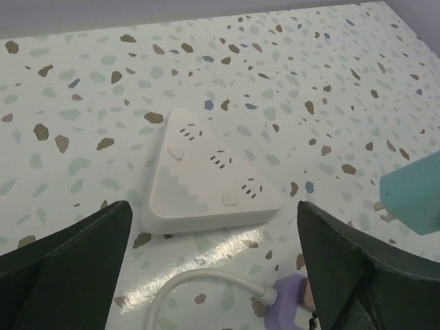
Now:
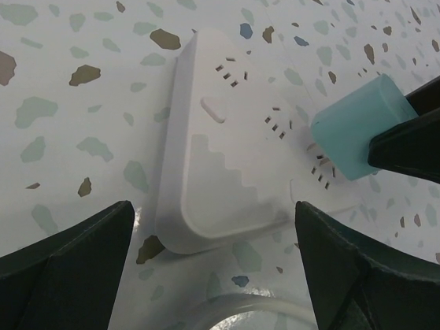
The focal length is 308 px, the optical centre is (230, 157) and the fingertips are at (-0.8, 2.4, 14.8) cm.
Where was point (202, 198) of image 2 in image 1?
[162, 199]
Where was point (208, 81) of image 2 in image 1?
[174, 138]
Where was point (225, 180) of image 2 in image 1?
[177, 190]
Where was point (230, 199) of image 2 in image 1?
[180, 200]
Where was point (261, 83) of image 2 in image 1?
[211, 136]
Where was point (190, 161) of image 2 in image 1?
[157, 181]
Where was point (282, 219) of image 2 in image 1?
[214, 213]
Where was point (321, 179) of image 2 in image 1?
[249, 192]
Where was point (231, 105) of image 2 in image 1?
[187, 151]
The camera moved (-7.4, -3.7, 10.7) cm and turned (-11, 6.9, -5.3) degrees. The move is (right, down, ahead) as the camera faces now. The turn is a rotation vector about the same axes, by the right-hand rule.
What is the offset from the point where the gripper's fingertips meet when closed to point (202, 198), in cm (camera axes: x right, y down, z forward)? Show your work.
Same point in image 1: (162, 199)
Lens distortion: small
With the camera's turn undone = (162, 199) rotated by (11, -6.9, 5.3) degrees = (121, 132)
Shift in x = 121 - 202 = -81 px
Pixels from centre = 121 - 230 = -109 px
Depth = (focal length * move right - pixels from centre * move ahead) / shift = (308 * (-7.4) - (-109) * 10.7) / (-81) = (-2279.2 - (-1166.3)) / (-81) = -1112.9 / (-81) = 13.7 cm
Right of the camera = (x - centre x) * depth / focal length = (202 - 230) * 13.7 / 308 = -1.2 cm
Down from the camera = (y - centre y) * depth / focal length = (198 - 157) * 13.7 / 308 = 1.8 cm
From the fingertips = (right, down, depth) - fingertips = (-1.2, 1.8, 13.7) - (-0.8, 2.4, 14.8) = (-0.4, -0.6, -1.1) cm
Is that point where the fingertips would close? maybe
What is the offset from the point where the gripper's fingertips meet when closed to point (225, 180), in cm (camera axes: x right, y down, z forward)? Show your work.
Same point in image 1: (177, 190)
Lens distortion: small
With the camera's turn undone = (177, 190) rotated by (11, -6.9, 5.3) degrees = (138, 124)
Shift in x = 138 - 225 = -87 px
Pixels from centre = 138 - 230 = -92 px
Depth = (focal length * move right - pixels from centre * move ahead) / shift = (308 * (-7.4) - (-92) * 10.7) / (-87) = (-2279.2 - (-984.4)) / (-87) = -1294.8 / (-87) = 14.9 cm
Right of the camera = (x - centre x) * depth / focal length = (225 - 230) * 14.9 / 308 = -0.2 cm
Down from the camera = (y - centre y) * depth / focal length = (180 - 157) * 14.9 / 308 = 1.1 cm
From the fingertips = (right, down, depth) - fingertips = (-0.2, 1.1, 14.9) - (-0.8, 2.4, 14.8) = (0.6, -1.3, 0.1) cm
Is that point where the fingertips would close? maybe
